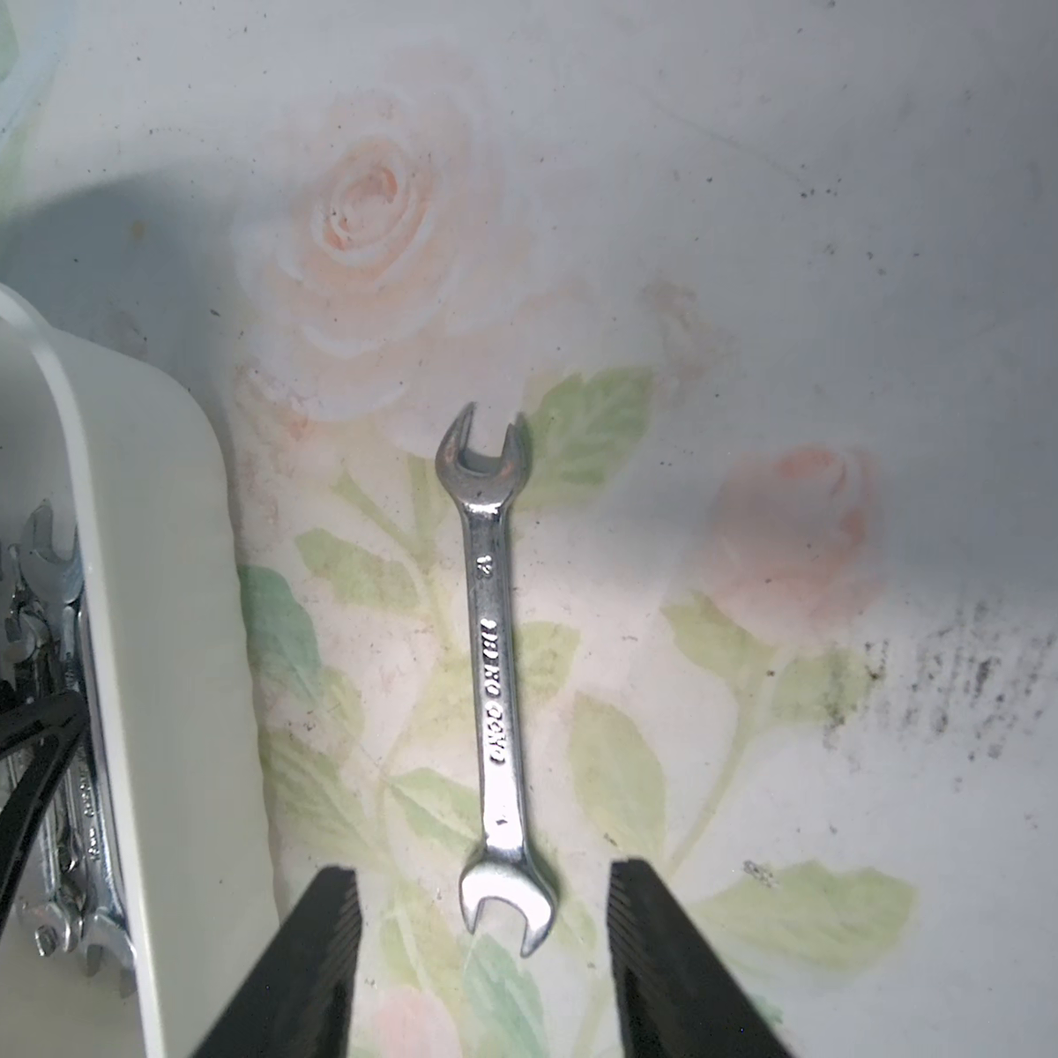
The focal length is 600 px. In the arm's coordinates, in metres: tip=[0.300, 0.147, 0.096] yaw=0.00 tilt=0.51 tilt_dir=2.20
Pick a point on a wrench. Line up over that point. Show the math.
Wrench: at (480, 479)
Where the gripper would land: (560, 712)
Error right in the image ≈ -0.023 m
Error up in the image ≈ 0.064 m
Image right, in the arm's axes = (cos(yaw), sin(yaw)) = (cos(0.00), sin(0.00)) = (1.000, 0.000)
Image up, in the arm's axes = (-sin(yaw), cos(yaw)) = (0.000, 1.000)
Move = error right × image right + error up × image up = -0.023 × (1.000, 0.000) + 0.064 × (0.000, 1.000) = (-0.023, 0.064) m
Goal = tip + move = (0.300, 0.147) + (-0.023, 0.064) = (0.277, 0.211) m
Distance to move = √((-0.023)² + 0.064²) = 0.068 m
Lined up before the move (within 0.02 m)? 0.068 ≥ 0.02, so no
